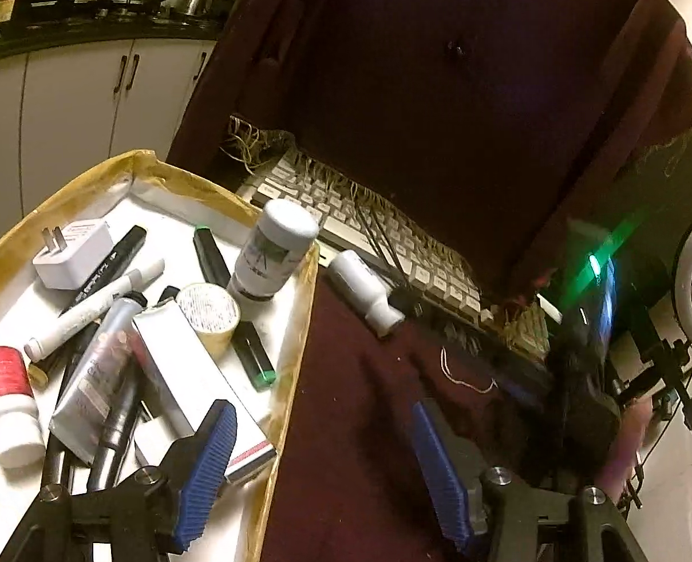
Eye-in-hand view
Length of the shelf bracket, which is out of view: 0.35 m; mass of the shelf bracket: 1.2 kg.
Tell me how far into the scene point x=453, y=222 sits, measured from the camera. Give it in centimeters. About 41.0cm.
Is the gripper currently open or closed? The gripper is open.
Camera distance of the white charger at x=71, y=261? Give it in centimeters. About 16.6cm.
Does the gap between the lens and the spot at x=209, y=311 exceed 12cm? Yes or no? Yes.
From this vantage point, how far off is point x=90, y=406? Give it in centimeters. About 13.2cm.
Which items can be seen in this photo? The photo shows a tray holding bottles, pens, a white plug adapter and a white box, along with a keyboard, dark maroon cloth, cupboards and the gripper.
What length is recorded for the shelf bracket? The recorded length of the shelf bracket is 0.35 m.
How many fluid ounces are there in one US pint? 16 US fluid ounces
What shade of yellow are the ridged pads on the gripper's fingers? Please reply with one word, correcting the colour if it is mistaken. Blue
